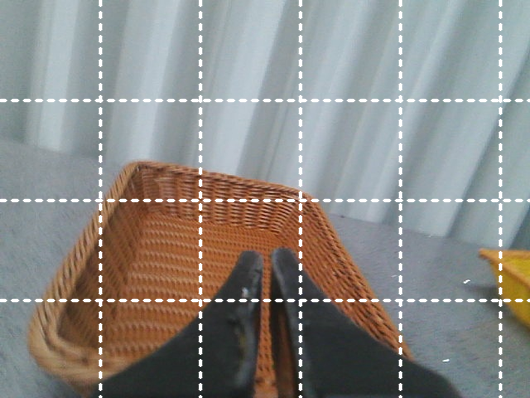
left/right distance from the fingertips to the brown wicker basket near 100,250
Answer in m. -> Left: 0.126 metres
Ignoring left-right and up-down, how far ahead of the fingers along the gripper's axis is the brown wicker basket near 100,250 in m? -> 0.186 metres
